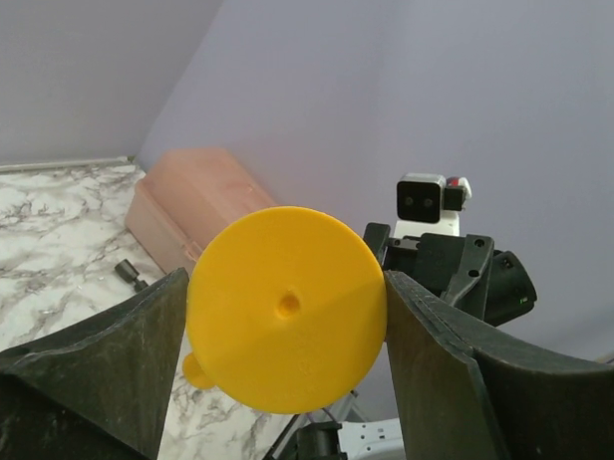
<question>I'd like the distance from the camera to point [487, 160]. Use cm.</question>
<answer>~71.8 cm</answer>
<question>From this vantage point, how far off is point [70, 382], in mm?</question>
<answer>~70 mm</answer>
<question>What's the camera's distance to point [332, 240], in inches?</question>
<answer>~5.6 in</answer>
